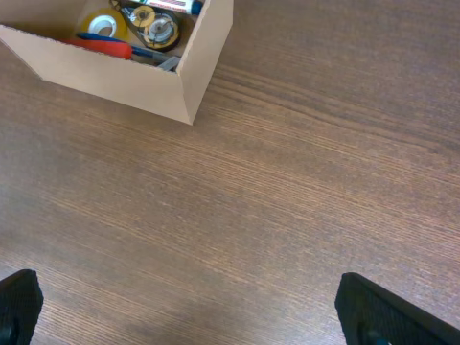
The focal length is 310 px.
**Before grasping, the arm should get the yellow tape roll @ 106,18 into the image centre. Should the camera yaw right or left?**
left

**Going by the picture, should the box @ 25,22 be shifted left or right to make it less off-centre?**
right

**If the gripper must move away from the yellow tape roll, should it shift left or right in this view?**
right

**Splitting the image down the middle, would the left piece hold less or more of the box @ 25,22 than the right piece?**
more

